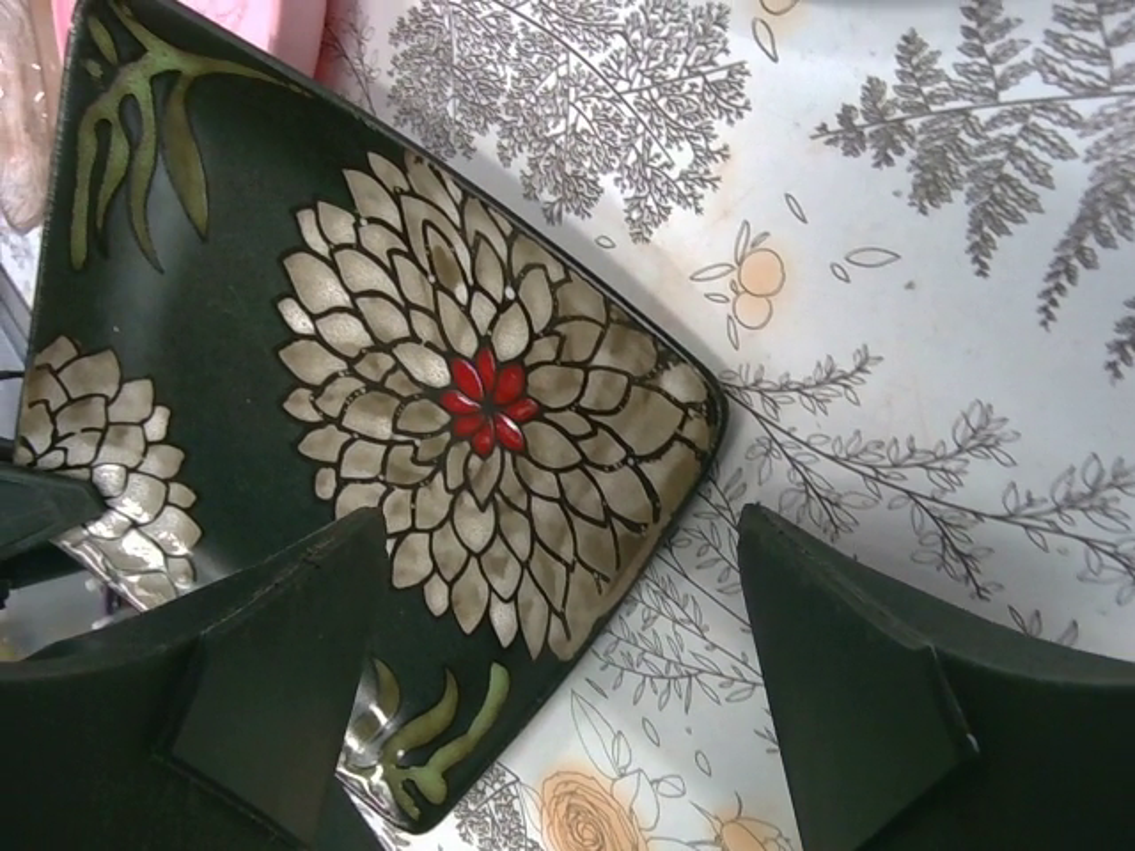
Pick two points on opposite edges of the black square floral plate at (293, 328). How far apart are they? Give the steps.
True size ≈ 19.8 cm
Edge pixels: (49, 207), (595, 632)
Size in pixels = sqrt((595 - 49)^2 + (632 - 207)^2) = 692 px
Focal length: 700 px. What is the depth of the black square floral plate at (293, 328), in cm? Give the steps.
Distance from the camera = focal length * true size / size in pixels = 700 * 19.8 / 692 = 20.0 cm
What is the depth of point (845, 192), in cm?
13.0
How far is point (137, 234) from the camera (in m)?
0.201
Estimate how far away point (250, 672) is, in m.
0.087
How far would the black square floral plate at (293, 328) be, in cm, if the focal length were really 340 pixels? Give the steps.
Distance from the camera = focal length * true size / size in pixels = 340 * 19.8 / 692 = 9.7 cm
